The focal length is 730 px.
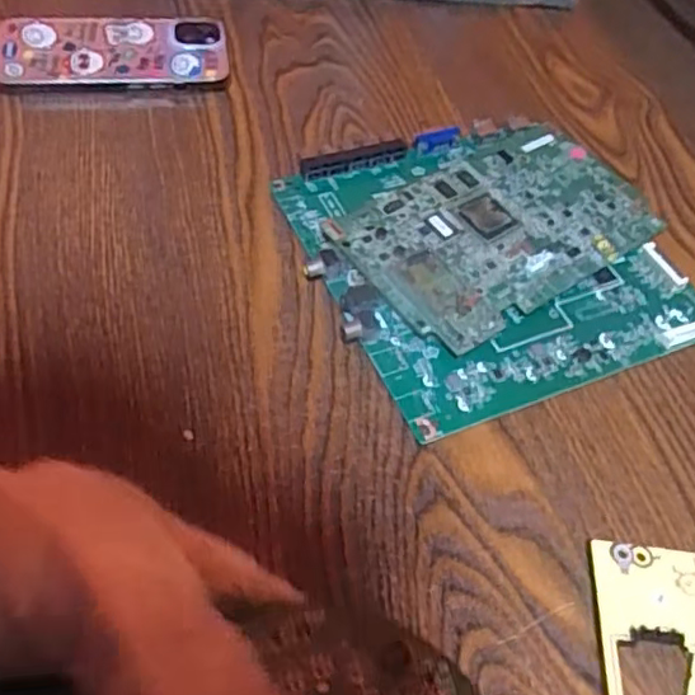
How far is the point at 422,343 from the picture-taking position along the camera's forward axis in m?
0.353

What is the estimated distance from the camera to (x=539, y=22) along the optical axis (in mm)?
523

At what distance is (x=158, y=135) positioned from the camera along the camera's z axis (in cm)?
44.2

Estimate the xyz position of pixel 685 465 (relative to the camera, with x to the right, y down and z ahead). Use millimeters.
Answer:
(154, 54, 335)

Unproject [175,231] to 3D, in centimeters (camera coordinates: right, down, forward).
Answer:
(-9.2, -6.2, 39.1)

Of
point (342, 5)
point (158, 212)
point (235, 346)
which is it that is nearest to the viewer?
point (235, 346)

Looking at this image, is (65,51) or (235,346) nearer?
(235,346)

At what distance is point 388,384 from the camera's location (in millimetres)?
345

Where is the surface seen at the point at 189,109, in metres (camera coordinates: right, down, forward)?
(-0.098, -0.147, 0.453)

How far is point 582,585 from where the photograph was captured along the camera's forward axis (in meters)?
0.298

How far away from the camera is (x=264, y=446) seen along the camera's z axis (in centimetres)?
32.3

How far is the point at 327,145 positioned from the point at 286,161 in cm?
2.6

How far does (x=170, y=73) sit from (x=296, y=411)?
0.837ft

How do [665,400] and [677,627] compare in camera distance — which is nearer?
[677,627]

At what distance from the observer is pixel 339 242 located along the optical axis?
375 mm

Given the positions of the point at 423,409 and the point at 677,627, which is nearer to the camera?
the point at 677,627

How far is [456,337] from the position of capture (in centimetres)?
34.7

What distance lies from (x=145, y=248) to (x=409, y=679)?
11.65 inches

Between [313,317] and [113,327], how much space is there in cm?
9.7

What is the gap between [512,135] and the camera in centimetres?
43.6

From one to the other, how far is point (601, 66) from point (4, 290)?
406 millimetres

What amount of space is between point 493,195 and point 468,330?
9.6cm

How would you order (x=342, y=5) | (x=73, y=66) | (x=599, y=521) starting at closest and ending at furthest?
(x=599, y=521) → (x=73, y=66) → (x=342, y=5)
